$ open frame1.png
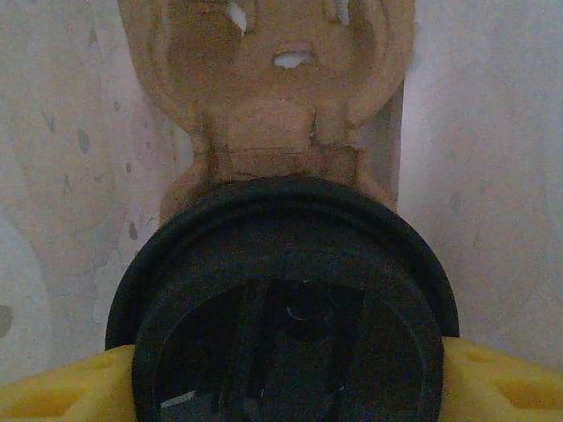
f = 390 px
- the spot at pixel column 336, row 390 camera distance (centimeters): 8.2
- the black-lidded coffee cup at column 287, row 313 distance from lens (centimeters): 7.8
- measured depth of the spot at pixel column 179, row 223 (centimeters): 8.7
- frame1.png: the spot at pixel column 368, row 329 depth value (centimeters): 7.9
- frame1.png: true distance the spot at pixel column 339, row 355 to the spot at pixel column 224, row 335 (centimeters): 2.4
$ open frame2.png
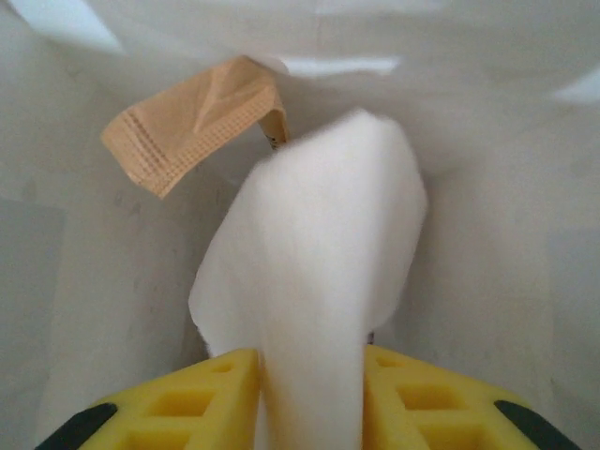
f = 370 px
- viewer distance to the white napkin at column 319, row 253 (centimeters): 8.1
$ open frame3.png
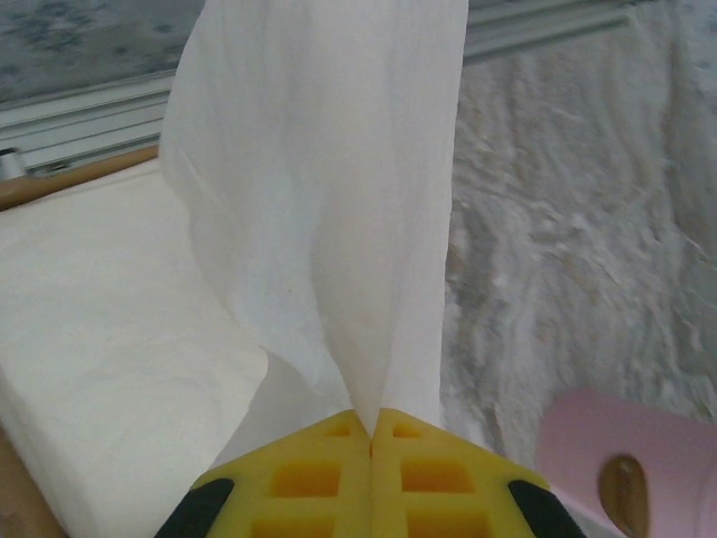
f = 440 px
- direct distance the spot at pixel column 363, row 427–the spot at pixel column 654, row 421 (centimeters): 33.8
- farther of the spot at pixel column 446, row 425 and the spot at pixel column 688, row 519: spot at pixel column 446, row 425
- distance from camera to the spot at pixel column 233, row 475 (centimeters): 6.4
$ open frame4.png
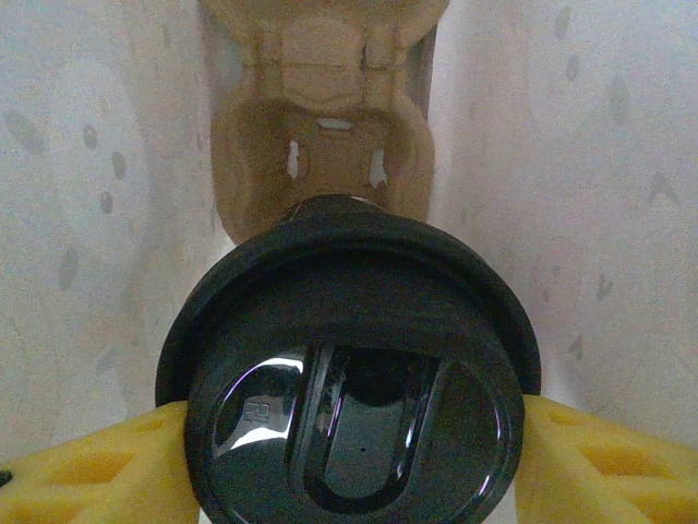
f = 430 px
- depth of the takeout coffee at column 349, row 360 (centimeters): 7.6
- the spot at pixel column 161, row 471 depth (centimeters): 7.3
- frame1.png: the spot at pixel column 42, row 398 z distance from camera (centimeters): 7.1
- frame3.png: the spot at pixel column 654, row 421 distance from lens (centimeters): 32.4
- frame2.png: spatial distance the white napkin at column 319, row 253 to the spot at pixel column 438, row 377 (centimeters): 3.5
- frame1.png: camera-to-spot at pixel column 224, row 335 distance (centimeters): 7.8
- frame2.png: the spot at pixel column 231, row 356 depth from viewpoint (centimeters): 8.4
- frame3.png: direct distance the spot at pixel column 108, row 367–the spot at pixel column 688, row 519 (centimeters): 35.8
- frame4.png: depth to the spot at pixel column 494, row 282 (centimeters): 9.0
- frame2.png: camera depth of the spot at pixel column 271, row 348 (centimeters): 8.4
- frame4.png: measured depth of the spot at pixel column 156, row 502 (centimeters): 7.2
